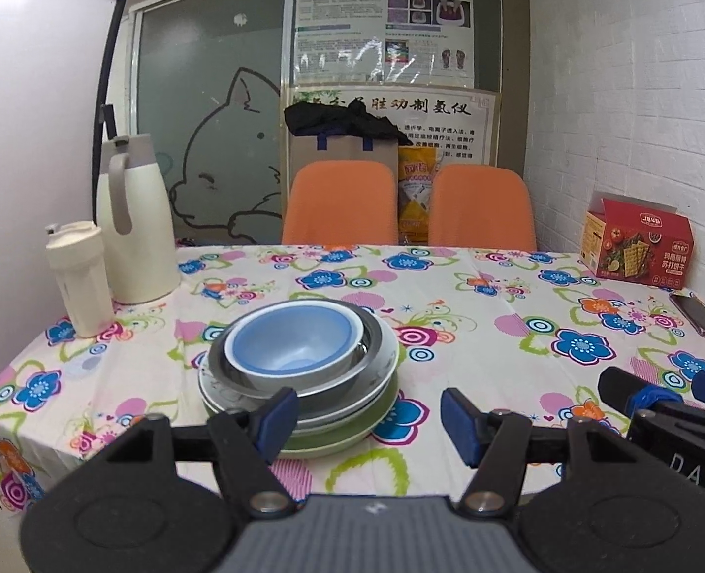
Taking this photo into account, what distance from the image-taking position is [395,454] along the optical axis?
26.2cm

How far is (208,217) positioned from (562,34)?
5.884ft

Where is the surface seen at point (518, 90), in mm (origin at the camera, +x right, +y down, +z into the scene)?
(724, -896, 1359)

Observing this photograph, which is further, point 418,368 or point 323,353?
point 418,368

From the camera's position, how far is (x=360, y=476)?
0.243m

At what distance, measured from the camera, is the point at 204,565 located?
0.131 ft

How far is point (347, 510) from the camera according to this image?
5.6 centimetres

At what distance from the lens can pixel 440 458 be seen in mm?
255

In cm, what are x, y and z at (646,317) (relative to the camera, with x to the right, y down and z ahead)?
(47.0, 4.3, 45.0)

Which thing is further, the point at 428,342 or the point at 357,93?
the point at 357,93

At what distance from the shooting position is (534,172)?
1.382 meters

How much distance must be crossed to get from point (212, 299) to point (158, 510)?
50.8cm

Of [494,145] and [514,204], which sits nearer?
[514,204]

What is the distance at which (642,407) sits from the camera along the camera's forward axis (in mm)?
103

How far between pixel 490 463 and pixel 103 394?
1.284 ft

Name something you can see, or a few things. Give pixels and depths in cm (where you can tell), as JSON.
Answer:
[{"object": "red cracker box", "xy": [636, 247], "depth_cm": 55.4}, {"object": "white plate", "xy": [385, 372], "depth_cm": 27.9}, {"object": "small cream bottle", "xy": [77, 279], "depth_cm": 38.4}, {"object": "green plate", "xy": [348, 436], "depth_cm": 25.5}, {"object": "phone", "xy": [697, 316]}, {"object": "steel bowl", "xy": [368, 340], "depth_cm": 29.6}]

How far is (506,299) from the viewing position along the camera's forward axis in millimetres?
519

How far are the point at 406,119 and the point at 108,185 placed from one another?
1.327 meters
